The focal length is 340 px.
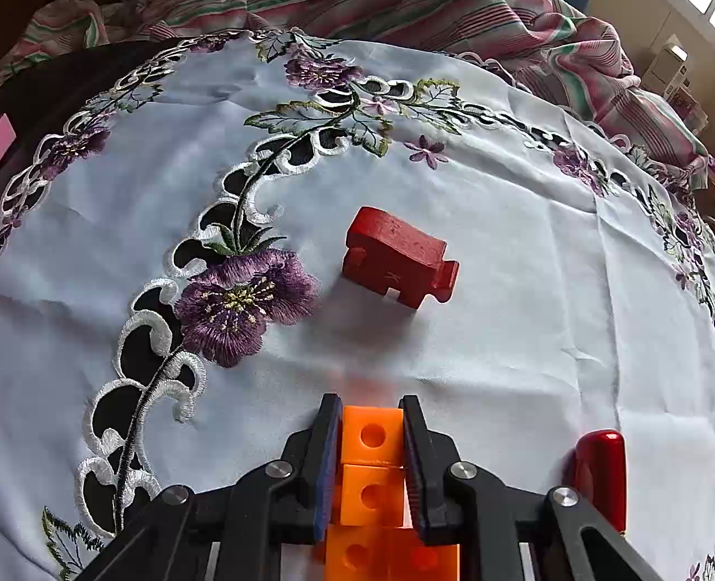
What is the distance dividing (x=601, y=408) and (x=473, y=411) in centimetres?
8.0

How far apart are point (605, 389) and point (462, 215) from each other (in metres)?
0.126

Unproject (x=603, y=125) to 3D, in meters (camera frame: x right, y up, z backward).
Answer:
(0.284, 0.201, -0.288)

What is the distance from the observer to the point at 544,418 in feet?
0.426

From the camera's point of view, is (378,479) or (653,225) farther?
(653,225)

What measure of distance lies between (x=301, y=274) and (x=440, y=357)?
6.9cm

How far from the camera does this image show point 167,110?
0.623 ft

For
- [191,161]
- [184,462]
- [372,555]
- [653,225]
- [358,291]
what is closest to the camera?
[372,555]

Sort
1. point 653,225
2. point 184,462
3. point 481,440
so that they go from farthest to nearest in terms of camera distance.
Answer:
point 653,225
point 481,440
point 184,462

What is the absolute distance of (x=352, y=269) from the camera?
143 mm

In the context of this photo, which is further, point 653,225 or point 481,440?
point 653,225

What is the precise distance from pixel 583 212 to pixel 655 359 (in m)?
0.118

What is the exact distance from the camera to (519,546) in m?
0.047

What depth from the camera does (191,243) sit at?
144mm

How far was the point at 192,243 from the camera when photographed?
0.143 meters

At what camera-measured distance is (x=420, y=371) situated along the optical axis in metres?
0.133

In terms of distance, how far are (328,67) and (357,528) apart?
30.8 centimetres

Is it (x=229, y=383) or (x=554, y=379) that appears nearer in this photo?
(x=229, y=383)

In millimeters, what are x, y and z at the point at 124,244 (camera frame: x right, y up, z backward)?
(-113, 24, -136)

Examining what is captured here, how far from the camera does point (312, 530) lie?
2.37 inches

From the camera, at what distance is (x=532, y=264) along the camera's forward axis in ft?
0.568

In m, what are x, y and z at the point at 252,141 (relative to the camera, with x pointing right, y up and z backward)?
(-0.063, 0.090, -0.184)

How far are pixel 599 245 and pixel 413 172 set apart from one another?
14.0cm
